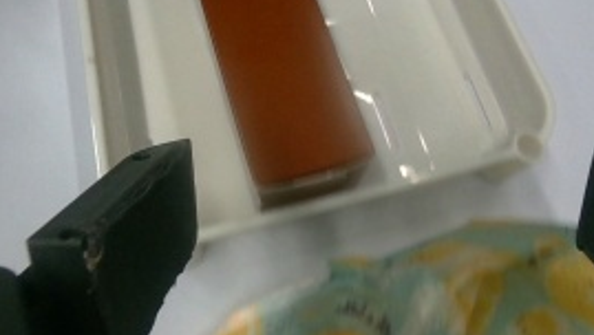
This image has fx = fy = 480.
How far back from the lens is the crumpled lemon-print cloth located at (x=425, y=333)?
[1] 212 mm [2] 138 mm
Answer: 2
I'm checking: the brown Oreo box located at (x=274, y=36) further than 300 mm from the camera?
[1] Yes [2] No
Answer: 2
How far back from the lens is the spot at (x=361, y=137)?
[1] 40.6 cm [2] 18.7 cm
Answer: 2
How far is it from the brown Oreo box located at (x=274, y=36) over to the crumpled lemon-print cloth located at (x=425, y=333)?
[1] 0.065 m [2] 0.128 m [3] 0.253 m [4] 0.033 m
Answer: 2
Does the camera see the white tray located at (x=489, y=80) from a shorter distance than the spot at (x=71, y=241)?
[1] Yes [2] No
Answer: 2
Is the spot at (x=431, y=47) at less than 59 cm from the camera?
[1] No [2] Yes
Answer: 2
